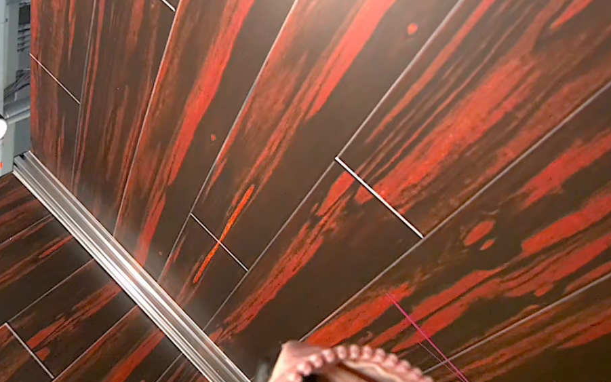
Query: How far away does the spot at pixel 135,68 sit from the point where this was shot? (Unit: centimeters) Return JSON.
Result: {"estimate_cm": 54.6}
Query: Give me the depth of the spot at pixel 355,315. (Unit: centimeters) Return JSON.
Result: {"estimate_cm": 55.8}
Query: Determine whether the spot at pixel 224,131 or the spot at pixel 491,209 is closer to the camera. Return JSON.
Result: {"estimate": "spot at pixel 491,209"}
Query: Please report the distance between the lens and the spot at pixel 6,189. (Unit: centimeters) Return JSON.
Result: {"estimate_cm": 75.5}
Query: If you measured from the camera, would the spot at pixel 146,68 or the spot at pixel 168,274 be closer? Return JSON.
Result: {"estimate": "spot at pixel 146,68"}
